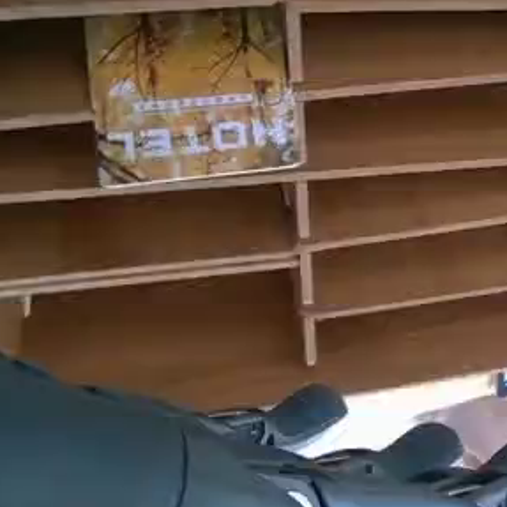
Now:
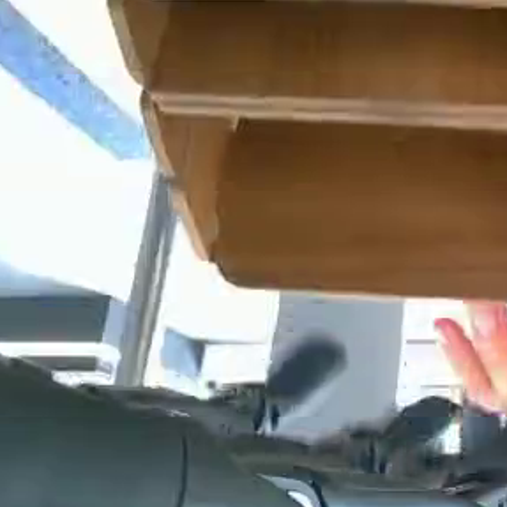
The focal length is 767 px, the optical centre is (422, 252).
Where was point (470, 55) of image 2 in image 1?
[215, 223]
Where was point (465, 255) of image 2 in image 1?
[236, 377]
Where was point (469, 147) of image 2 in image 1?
[225, 296]
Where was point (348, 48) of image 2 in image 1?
[122, 230]
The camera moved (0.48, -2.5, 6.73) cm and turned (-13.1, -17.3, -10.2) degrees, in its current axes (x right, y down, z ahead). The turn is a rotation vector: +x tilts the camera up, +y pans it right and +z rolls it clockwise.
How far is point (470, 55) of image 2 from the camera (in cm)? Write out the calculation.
Same point in image 1: (215, 223)
Lens distortion: small
With the camera's turn undone = (215, 223) rotated by (13.1, 17.3, 10.2) degrees = (472, 30)
Disparity in y = 30 - 55 = -25 px
Pixels from centre = 30 - 252 = -222 px
Depth = (focal length * move down - pixels from centre * move ahead) / disparity = (767 * (-2.5) - (-222) * 6.73) / (-25) = (-1917.5 - (-1494.06)) / (-25) = -423.44 / (-25) = 16.9 cm
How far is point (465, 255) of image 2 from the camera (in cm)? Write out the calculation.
Same point in image 1: (236, 377)
Lens distortion: small
With the camera's turn undone = (236, 377) rotated by (13.1, 17.3, 10.2) degrees = (468, 186)
Disparity in y = 186 - 255 = -69 px
Pixels from centre = 186 - 252 = -66 px
Depth = (focal length * move down - pixels from centre * move ahead) / disparity = (767 * (-2.5) - (-66) * 6.73) / (-69) = (-1917.5 - (-444.18)) / (-69) = -1473.32 / (-69) = 21.4 cm
